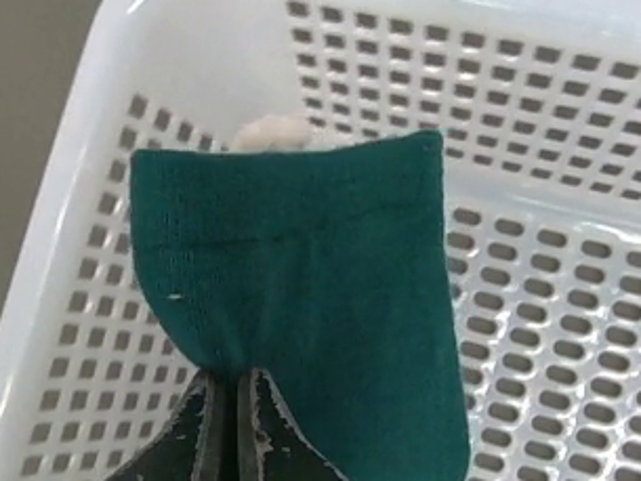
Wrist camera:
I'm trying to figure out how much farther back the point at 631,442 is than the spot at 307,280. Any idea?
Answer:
0.144m
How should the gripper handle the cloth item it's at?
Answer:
Pinch it firmly and lift it slowly so it doesn't snag on the holes around it.
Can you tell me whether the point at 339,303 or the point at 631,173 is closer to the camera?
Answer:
the point at 339,303
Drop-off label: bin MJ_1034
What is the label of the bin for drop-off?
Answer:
MJ_1034
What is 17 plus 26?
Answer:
43
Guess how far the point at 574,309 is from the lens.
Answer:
0.305m
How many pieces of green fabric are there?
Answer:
One
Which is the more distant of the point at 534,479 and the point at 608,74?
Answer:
the point at 534,479
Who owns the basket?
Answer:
Can't tell from the photo
